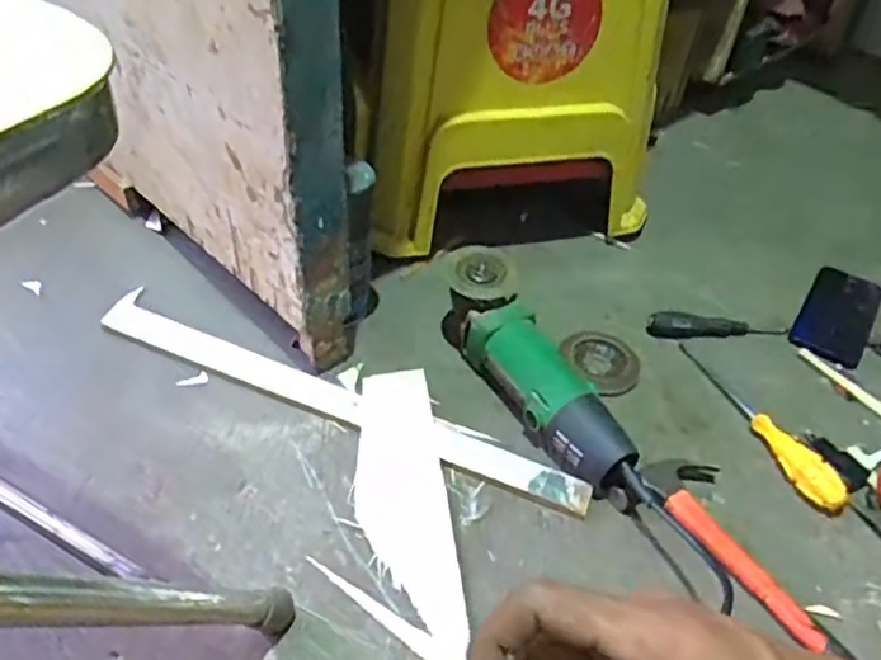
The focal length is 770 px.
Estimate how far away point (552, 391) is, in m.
0.682
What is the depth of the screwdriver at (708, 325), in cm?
83.4
